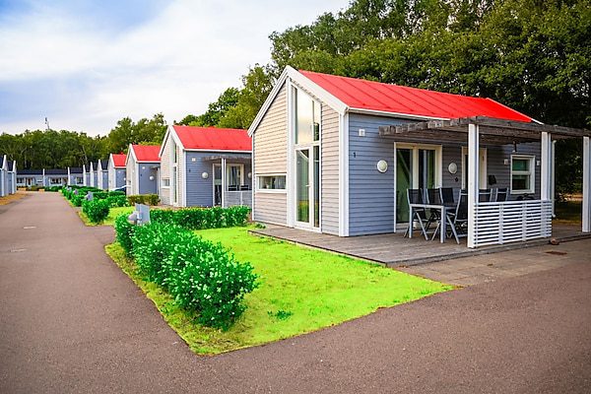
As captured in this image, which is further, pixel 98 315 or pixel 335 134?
pixel 335 134

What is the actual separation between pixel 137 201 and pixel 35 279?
20064mm

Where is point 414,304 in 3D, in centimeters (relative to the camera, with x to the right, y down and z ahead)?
(143, 130, 555)

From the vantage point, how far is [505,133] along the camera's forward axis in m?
10.9

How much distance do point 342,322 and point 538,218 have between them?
7.57 metres

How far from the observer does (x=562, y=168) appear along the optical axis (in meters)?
20.3

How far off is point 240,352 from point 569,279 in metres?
5.22

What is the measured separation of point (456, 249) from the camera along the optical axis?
29.3 ft

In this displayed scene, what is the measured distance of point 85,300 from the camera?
612 centimetres

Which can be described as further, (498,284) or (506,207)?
(506,207)

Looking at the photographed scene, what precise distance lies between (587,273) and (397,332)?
4.33 m

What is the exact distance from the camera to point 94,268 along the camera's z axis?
8.42 m

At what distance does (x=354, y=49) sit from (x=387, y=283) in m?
34.5

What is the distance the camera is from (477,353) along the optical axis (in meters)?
4.08

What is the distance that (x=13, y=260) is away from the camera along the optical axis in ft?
30.8

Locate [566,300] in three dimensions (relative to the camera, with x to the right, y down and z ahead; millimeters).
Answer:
(3329, 1275, 5656)

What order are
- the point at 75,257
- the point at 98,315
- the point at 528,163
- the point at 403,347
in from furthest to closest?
1. the point at 528,163
2. the point at 75,257
3. the point at 98,315
4. the point at 403,347

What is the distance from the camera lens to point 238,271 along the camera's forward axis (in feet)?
15.2

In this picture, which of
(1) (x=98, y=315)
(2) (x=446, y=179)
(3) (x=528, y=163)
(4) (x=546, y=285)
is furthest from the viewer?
(3) (x=528, y=163)

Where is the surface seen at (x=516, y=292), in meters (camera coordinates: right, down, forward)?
(2.90, 1.25, 6.05)

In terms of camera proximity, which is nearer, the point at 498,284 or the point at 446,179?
the point at 498,284

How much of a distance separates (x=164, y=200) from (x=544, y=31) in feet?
69.2

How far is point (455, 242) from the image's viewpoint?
9.86 meters
